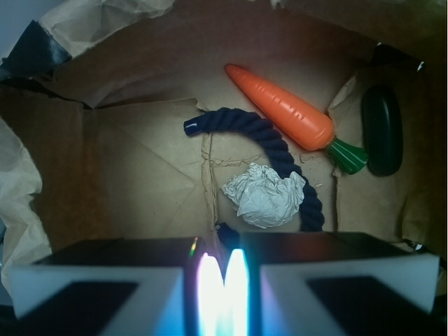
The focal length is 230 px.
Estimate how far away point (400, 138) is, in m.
0.17
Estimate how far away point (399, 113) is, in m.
0.17
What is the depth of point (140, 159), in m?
0.20
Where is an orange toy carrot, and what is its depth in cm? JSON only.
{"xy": [304, 122], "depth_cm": 17.2}
